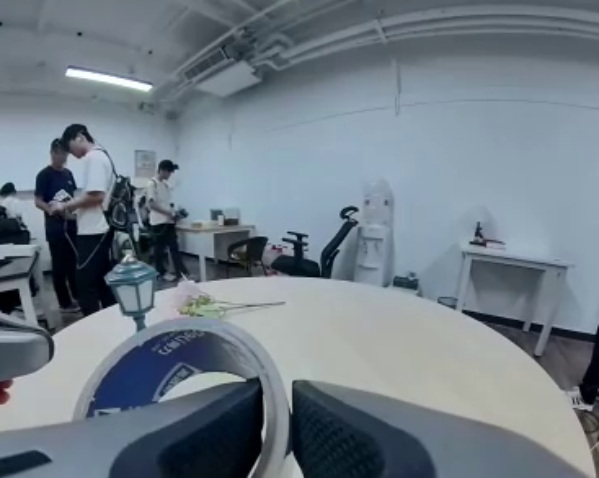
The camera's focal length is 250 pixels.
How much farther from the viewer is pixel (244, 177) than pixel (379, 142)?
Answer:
1.19 m.
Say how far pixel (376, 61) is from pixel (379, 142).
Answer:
Just about 1.05 m.
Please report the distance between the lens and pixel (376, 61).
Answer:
Maybe 2.62 m.
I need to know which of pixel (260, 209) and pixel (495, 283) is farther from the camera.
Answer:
Pixel (260, 209) is further.
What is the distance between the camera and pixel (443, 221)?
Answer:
The camera is 2.37 m from pixel (443, 221).
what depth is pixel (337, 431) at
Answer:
It's 0.06 m away.
